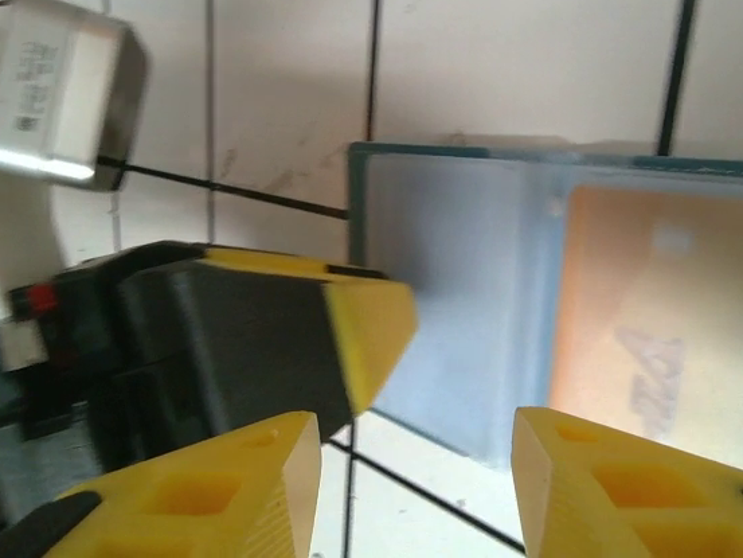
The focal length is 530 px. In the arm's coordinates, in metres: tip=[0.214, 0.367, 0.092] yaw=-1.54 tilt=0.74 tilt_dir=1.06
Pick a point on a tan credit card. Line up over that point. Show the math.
Tan credit card: pixel (687, 288)
Where the gripper would land: (566, 341)
Error right in the picture ≈ 0.030 m
Error up in the picture ≈ 0.018 m
Picture right, in the arm's axes = (cos(yaw), sin(yaw)) = (cos(-1.54), sin(-1.54)) = (0.031, -1.000)
Picture up, in the arm's axes = (-sin(yaw), cos(yaw)) = (1.000, 0.031)
Move = error right × picture right + error up × picture up = 0.030 × (0.031, -1.000) + 0.018 × (1.000, 0.031) = (0.019, -0.029) m
Target = tip + move = (0.214, 0.367) + (0.019, -0.029) = (0.233, 0.338) m
Length of the move = √(0.019² + (-0.029)²) = 0.035 m
Lined up already (within 0.02 m)? 0.035 ≥ 0.02, so no
